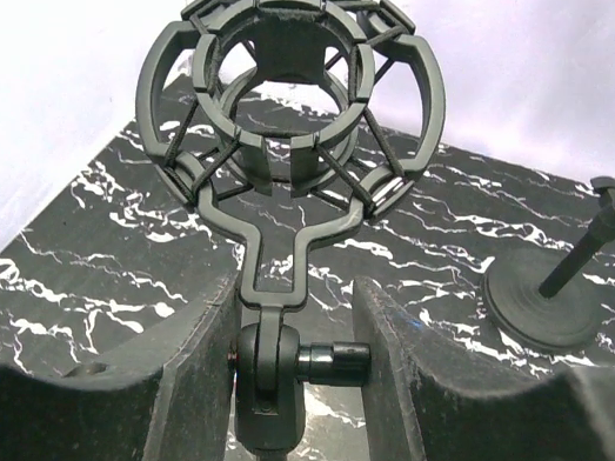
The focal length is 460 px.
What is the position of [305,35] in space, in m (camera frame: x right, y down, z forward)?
(-0.001, -0.060, 0.143)

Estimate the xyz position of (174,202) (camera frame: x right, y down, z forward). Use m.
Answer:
(-0.149, -0.031, 0.514)

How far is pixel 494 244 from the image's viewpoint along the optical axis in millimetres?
509

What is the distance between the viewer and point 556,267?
16.74 inches

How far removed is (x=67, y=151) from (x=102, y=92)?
84 mm

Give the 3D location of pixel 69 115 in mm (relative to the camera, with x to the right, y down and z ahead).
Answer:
(-262, -127, 502)

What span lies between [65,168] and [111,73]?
12.8 cm

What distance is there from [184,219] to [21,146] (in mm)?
173

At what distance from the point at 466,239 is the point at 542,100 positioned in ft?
0.66

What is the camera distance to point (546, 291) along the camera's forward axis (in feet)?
1.45

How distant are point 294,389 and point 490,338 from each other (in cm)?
37.7

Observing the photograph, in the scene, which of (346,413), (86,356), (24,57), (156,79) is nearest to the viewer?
(346,413)

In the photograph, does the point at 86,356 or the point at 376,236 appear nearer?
the point at 86,356

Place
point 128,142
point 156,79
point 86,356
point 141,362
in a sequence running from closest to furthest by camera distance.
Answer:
1. point 141,362
2. point 156,79
3. point 86,356
4. point 128,142

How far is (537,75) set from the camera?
1.751ft

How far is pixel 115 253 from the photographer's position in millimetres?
466

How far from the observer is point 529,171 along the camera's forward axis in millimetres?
590

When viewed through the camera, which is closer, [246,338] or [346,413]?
[346,413]

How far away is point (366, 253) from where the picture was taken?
489mm

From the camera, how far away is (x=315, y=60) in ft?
0.50

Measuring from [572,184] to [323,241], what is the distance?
1.840 ft

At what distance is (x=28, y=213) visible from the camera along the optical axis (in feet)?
1.58

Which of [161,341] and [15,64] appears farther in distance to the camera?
[15,64]
